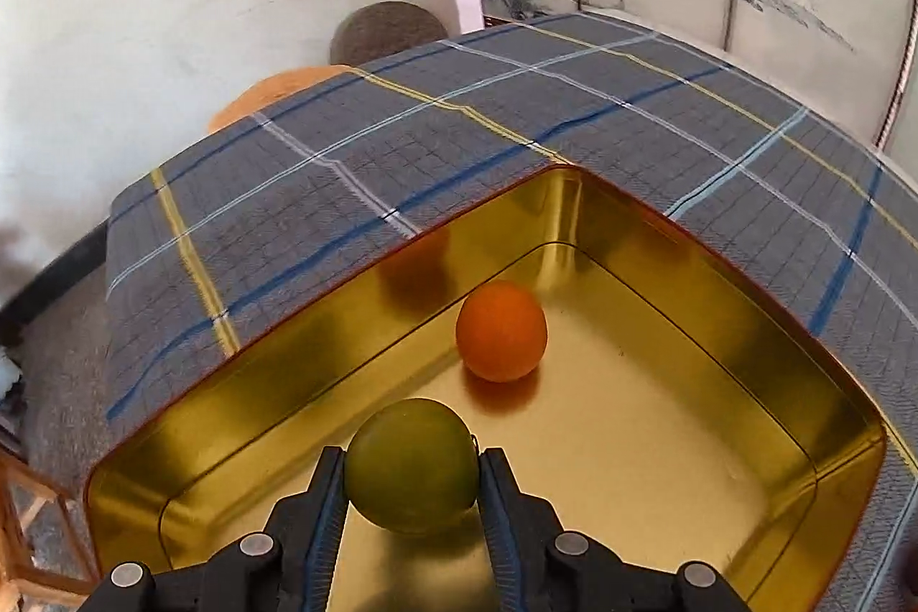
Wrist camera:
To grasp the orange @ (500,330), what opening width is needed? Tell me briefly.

33 millimetres, roughly.

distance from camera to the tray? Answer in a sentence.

Its depth is about 147 millimetres.

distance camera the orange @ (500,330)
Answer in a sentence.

It's 150 millimetres away.

